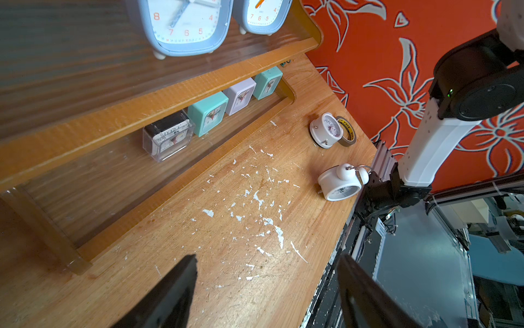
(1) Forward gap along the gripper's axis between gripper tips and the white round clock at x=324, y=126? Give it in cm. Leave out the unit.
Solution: 40.2
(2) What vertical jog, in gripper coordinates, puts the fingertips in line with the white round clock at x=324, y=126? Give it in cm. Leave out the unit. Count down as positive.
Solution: 6.0
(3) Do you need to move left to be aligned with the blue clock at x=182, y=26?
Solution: Yes
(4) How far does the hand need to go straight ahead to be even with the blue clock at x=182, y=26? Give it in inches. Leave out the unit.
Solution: 5.7
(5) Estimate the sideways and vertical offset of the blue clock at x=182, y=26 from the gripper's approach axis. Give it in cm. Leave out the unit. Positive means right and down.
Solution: (-7.8, -11.4)
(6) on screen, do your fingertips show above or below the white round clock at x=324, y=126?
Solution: Below
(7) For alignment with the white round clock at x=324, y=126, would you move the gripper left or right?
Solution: right
